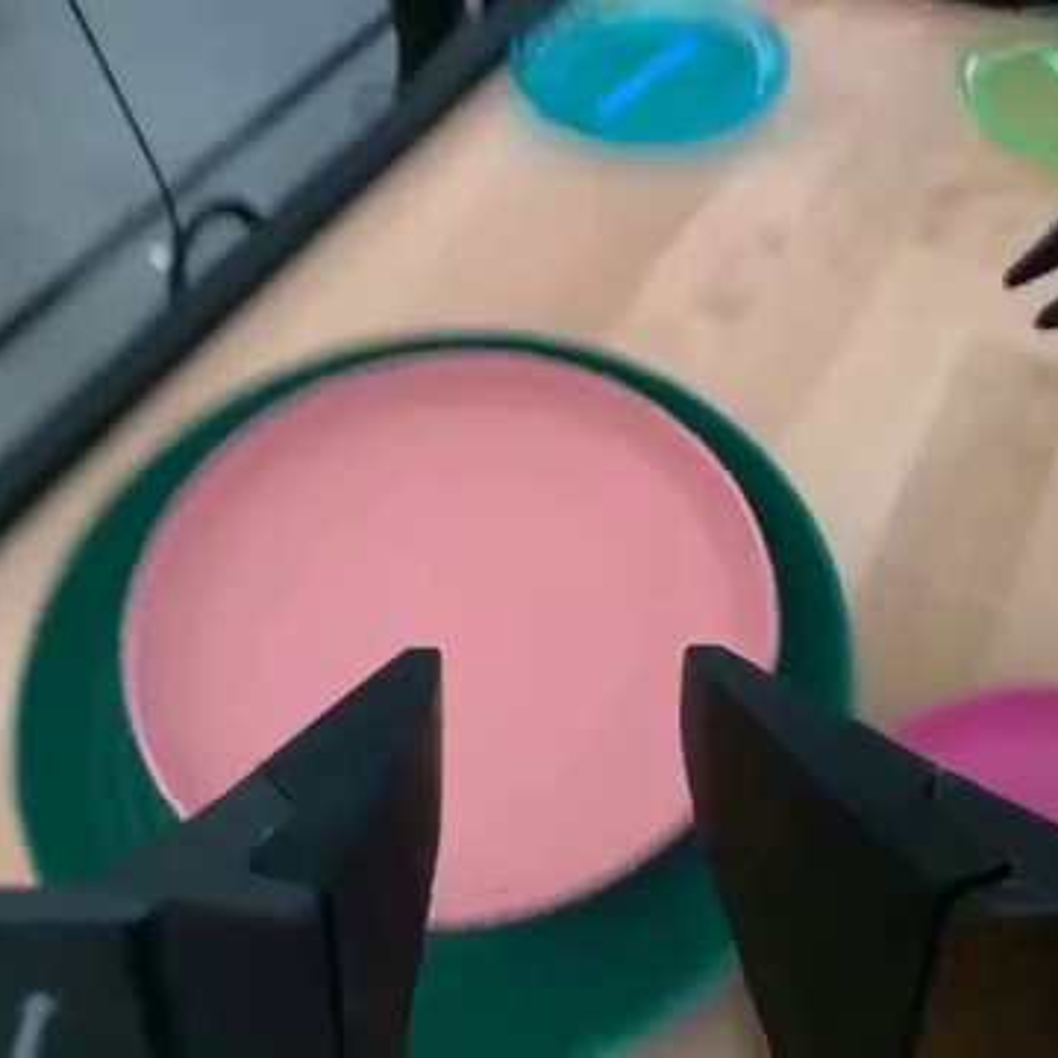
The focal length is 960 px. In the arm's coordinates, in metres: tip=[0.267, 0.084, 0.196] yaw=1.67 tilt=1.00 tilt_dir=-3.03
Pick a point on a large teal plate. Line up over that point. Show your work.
Large teal plate: at (556, 985)
Going straight down, the gripper lands at: (526, 1012)
Error right in the image ≈ 0.008 m
Error up in the image ≈ 0.006 m
Image right, in the arm's axes = (cos(yaw), sin(yaw)) = (cos(1.67), sin(1.67)) = (-0.099, 0.995)
Image up, in the arm's axes = (-sin(yaw), cos(yaw)) = (-0.995, -0.099)
Move = error right * image right + error up * image up = 0.008 * (-0.099, 0.995) + 0.006 * (-0.995, -0.099) = (-0.007, 0.007) m
Target = tip + move = (0.267, 0.084) + (-0.007, 0.007) = (0.260, 0.091) m
Distance to move = sqrt((-0.007)^2 + 0.007^2) = 0.010 m
Already lined up (within 0.02 m)? 0.010 < 0.02, so yes
